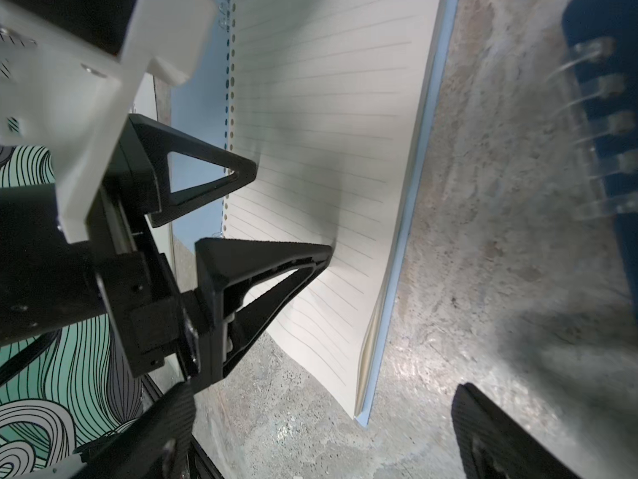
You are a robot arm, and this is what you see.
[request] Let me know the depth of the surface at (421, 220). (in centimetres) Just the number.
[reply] 12.5
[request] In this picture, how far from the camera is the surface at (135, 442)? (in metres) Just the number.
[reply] 0.071
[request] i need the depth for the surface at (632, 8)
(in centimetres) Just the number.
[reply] 7.4
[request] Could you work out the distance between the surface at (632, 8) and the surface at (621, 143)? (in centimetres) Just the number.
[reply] 3.2
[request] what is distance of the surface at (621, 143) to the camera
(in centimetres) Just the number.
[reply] 7.8
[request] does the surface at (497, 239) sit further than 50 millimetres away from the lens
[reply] Yes
